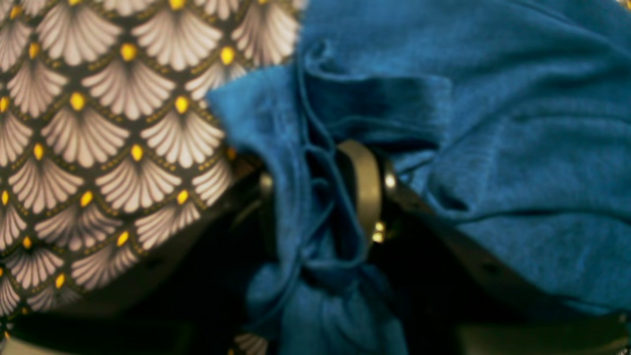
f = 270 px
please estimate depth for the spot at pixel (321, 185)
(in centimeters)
Around 9.7 centimeters.
